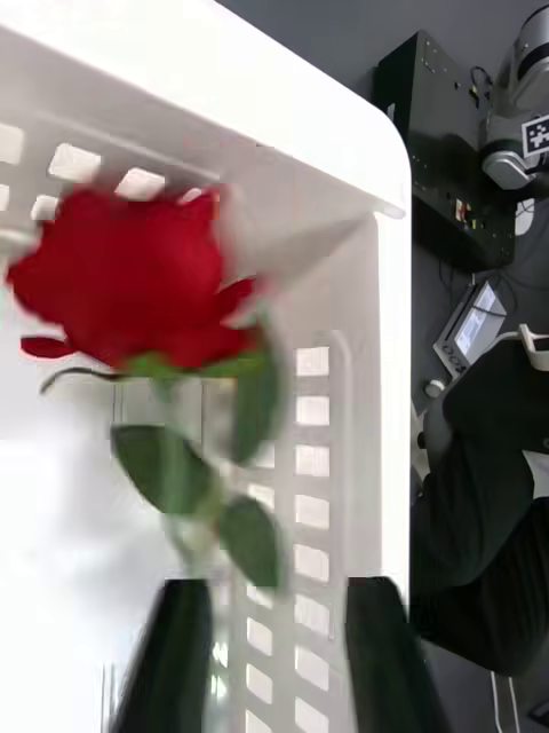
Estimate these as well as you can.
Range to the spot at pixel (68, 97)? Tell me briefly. 131 mm.
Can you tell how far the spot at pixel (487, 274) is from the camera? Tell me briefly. About 1877 mm from the camera.
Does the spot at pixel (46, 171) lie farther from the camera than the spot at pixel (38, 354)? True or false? false
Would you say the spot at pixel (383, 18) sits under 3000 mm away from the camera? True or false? true
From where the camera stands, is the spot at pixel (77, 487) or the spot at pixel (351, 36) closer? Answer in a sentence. The spot at pixel (77, 487) is the nearer one.
